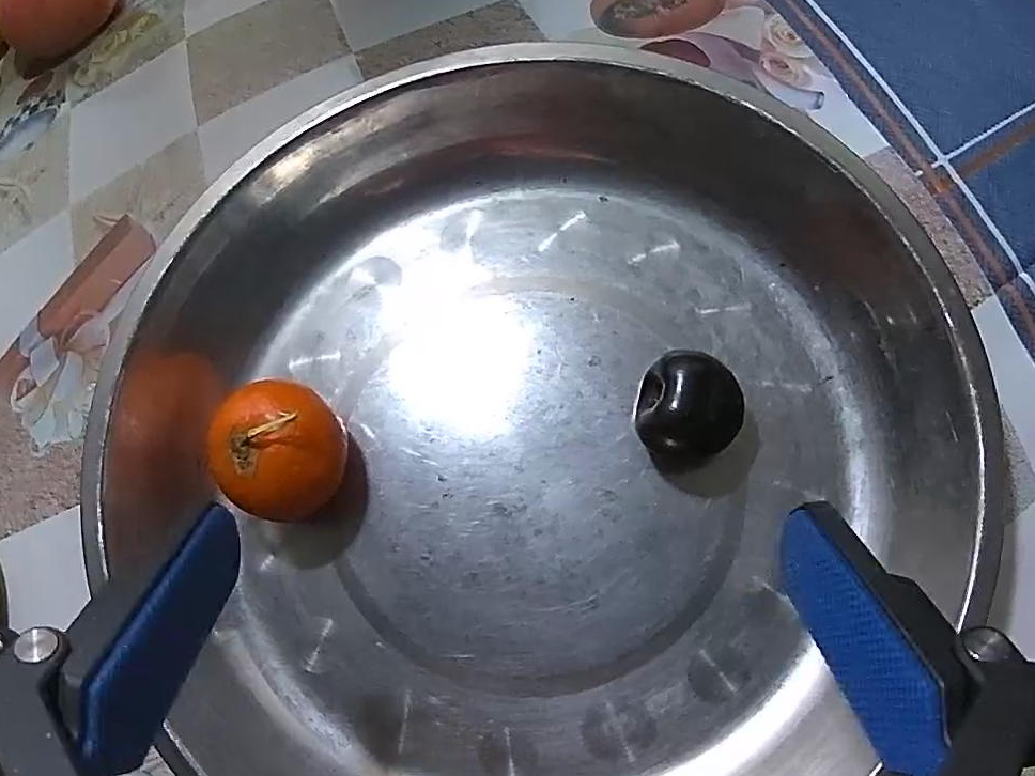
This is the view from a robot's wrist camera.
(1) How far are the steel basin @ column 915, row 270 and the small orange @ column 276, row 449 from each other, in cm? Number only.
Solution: 16.4
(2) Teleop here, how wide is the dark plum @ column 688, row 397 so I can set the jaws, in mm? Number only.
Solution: 28
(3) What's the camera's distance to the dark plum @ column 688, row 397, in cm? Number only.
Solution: 14.8
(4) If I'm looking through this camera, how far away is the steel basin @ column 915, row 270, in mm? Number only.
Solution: 142
